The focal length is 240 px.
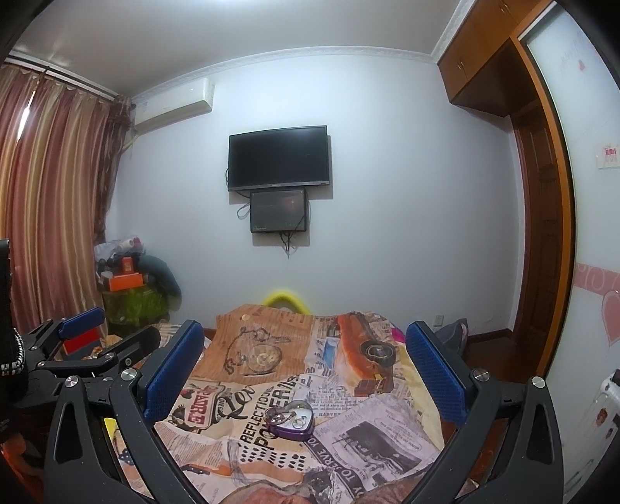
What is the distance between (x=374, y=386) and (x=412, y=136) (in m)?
1.662

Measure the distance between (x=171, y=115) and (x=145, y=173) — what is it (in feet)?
1.890

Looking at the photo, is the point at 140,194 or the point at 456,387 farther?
the point at 140,194

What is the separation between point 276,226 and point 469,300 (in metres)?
1.632

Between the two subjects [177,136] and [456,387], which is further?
[177,136]

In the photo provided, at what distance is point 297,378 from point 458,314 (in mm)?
1625

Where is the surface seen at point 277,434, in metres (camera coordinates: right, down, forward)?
(-0.049, 0.353, 0.380)

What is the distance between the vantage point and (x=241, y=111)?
5.294ft

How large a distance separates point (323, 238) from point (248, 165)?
2.430 ft

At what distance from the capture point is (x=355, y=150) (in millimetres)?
1558

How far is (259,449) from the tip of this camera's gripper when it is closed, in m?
0.387

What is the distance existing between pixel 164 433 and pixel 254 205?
1.466 metres

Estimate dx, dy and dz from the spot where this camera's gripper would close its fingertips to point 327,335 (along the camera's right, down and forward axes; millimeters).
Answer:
(107, 298, 847)

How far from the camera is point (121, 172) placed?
1793 mm

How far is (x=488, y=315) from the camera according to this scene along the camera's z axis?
1.577m

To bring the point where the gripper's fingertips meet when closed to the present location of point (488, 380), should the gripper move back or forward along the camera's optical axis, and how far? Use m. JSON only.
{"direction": "back", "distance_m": 0.064}

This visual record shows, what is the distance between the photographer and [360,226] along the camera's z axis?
63.61 inches

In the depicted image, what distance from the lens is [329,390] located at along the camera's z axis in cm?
53.0

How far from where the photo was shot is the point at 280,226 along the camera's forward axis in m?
1.604

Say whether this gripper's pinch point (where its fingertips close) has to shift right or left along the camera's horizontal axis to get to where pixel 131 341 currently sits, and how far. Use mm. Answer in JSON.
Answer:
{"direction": "left", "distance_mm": 113}

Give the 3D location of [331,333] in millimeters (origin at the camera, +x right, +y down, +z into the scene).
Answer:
(126, 331, 984)

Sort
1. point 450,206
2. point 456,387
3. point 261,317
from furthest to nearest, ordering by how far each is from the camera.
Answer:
point 450,206 → point 261,317 → point 456,387

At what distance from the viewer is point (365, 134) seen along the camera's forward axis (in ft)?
5.034

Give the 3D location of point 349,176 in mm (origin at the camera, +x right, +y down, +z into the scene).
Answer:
(332, -560, 1585)

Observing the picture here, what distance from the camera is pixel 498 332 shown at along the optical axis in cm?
155.9

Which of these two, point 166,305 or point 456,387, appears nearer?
point 456,387

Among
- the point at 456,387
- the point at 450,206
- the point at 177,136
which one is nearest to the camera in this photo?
the point at 456,387
